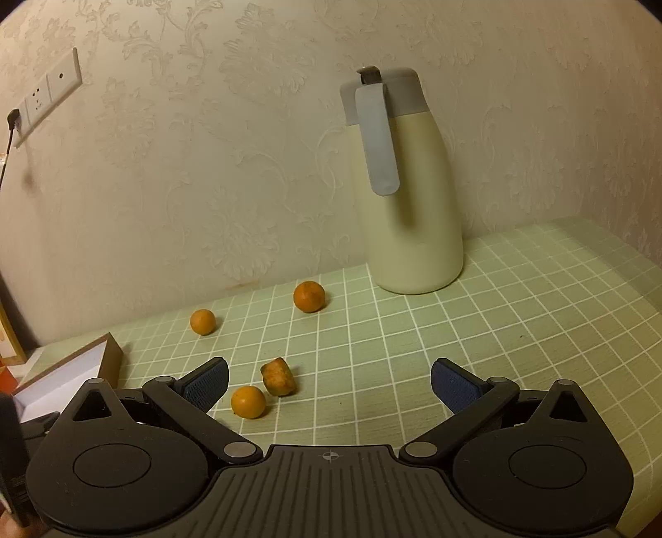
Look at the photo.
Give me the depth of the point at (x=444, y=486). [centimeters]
Around 4.6 cm

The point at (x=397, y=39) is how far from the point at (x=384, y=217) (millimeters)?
Around 282 mm

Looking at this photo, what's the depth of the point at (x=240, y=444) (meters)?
Around 0.060 m

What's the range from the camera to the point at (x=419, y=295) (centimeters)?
Around 38.2 cm

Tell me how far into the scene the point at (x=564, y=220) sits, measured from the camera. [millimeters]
Around 432 mm

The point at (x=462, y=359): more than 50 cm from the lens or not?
Nope

